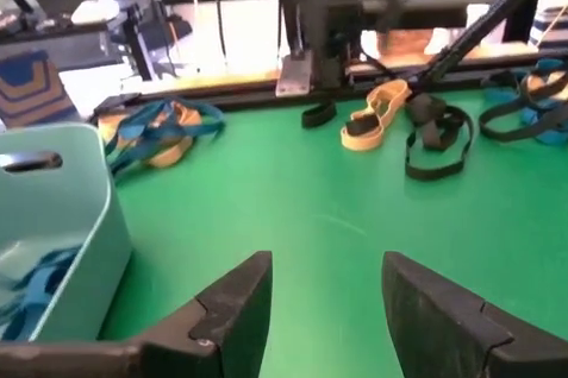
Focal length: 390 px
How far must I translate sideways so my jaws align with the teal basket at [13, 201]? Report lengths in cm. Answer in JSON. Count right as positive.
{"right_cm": -27.5}
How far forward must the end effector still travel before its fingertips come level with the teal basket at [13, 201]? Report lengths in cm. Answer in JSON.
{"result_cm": 24.0}
